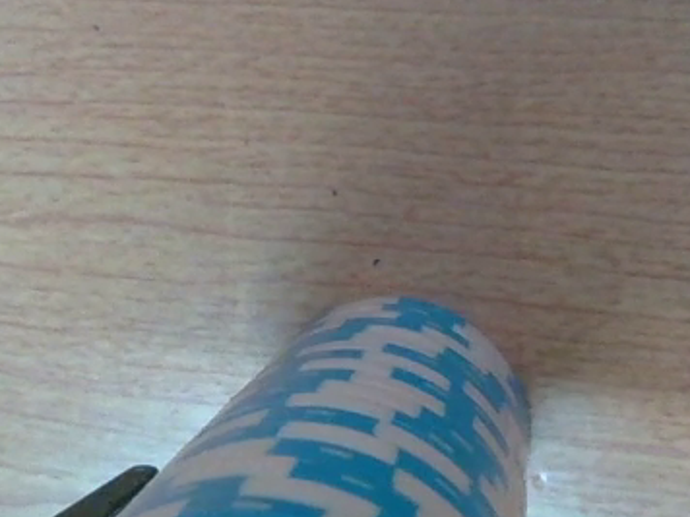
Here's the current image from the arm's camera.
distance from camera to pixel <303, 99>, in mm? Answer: Around 109 mm
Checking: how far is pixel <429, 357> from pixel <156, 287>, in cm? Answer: Around 4.9 cm
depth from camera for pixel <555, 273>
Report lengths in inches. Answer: Around 4.1 in
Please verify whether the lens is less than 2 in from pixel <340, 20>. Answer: No
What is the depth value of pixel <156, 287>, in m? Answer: Around 0.121 m
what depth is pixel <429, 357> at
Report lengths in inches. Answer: Around 3.7 in
